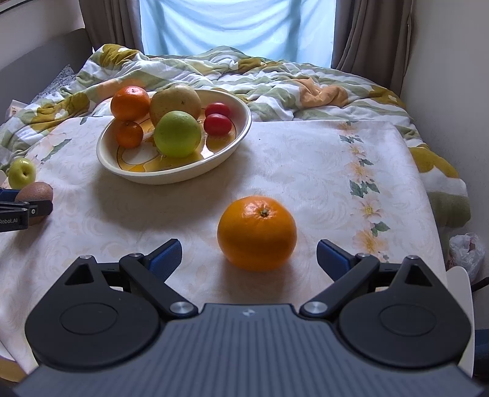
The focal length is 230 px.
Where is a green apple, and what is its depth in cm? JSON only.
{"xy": [177, 134], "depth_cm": 22.3}
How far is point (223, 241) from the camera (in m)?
0.16
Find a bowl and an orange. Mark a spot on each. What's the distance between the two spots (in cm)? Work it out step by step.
Bowl: pixel (134, 164), depth ≈ 25.0 cm
Orange: pixel (257, 232), depth ≈ 14.7 cm
Difference across the image ≈ 15.2 cm
Depth difference = 25.0 − 14.7 = 10.3 cm
Distance = √(difference across the image² + depth difference²) = √(15.2² + 10.3²) = 18.4 cm
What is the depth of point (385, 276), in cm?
7.5
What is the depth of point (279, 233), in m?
0.15
